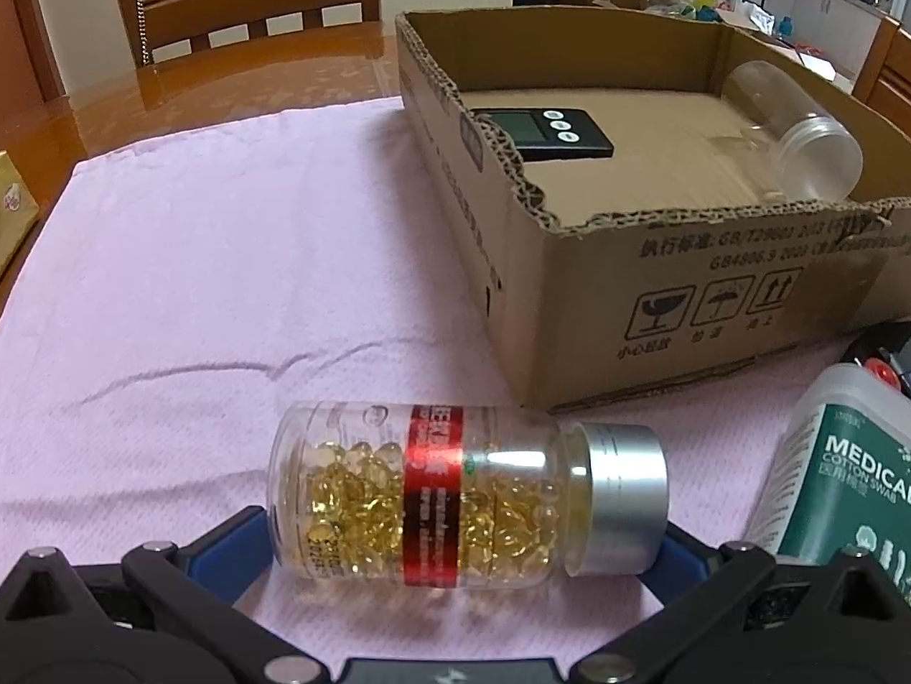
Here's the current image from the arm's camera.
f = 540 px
to get centred horizontally in the frame, the cardboard box seen at (729, 276) needs to go left.
The side of the image the capsule bottle must move toward to reach the cardboard box seen at (729, 276) is the right.
The vertical direction in the picture that takes the capsule bottle to the cardboard box seen at (729, 276) is up.
